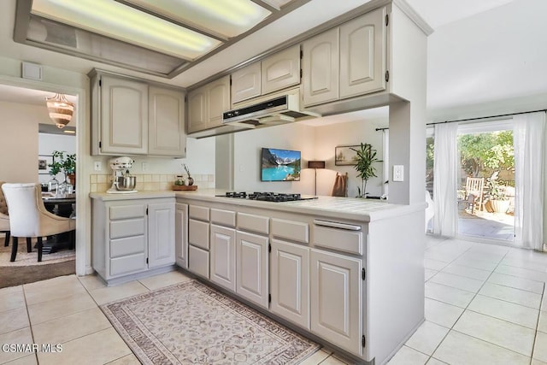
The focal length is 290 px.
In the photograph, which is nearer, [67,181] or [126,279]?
[126,279]

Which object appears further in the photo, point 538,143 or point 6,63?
point 538,143

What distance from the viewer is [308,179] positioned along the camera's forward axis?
7344mm

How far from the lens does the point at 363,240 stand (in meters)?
1.55

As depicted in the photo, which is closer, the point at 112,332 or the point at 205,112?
the point at 112,332

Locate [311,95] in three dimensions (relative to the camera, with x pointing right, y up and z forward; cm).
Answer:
(29, 66, 217)

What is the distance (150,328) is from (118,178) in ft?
5.65

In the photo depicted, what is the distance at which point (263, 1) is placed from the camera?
5.90 feet

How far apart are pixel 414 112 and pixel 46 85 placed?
3.44 m

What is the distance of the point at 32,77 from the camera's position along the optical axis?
2.81 metres

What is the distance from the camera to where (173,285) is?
2.82m

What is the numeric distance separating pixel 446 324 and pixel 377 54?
2.00 meters

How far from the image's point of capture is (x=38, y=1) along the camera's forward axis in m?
1.87

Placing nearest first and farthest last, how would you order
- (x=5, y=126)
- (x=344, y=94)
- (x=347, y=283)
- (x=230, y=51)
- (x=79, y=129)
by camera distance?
(x=347, y=283), (x=344, y=94), (x=230, y=51), (x=79, y=129), (x=5, y=126)

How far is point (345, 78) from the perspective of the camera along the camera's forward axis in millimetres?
1944

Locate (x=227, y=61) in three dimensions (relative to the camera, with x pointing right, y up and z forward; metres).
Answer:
(-0.44, 1.16, 2.76)

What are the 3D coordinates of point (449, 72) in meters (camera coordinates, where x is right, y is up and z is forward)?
(2.14, 1.35, 3.49)

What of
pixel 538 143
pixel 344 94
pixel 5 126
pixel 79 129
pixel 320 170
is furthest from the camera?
pixel 320 170

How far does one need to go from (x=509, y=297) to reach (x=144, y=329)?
3.15 m

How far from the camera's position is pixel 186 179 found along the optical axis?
3.77 m

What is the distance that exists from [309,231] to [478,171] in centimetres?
472

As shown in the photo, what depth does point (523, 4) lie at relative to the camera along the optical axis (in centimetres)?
211

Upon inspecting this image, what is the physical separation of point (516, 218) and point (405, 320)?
3.99m
